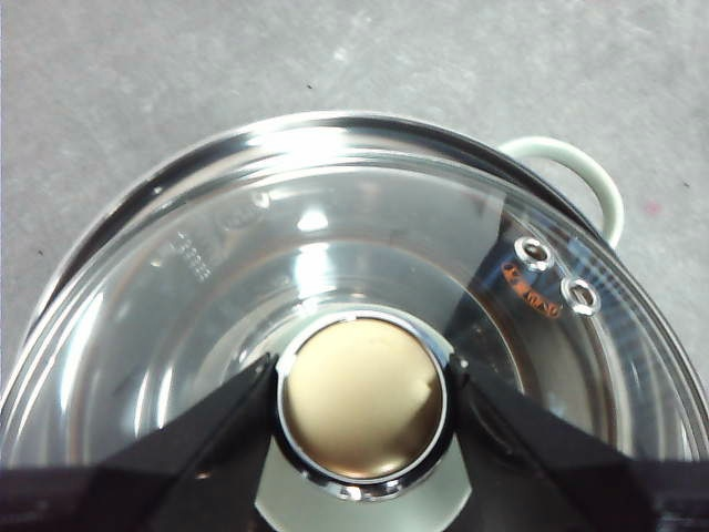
Depth ordering question: the lid at pixel (211, 277) in front of point (374, 334) relative to the camera?
Answer:
no
How far is the knob at pixel (363, 396) to the lid at pixel (211, 277)? Use a full sentence.
Answer:
Taking depth into account, the knob at pixel (363, 396) and the lid at pixel (211, 277) are 0.085 meters apart.
the depth at point (663, 389)? Use a full sentence.
Answer:
Measured from the camera, point (663, 389) is 0.168 meters away.
Find the depth of the knob at pixel (363, 396). Use a full sentence.
Answer:
The range from the camera to the knob at pixel (363, 396) is 0.114 meters.
Depth to point (515, 194), please. Use a full sentence.
Answer:
Point (515, 194) has a depth from the camera of 0.175 meters.
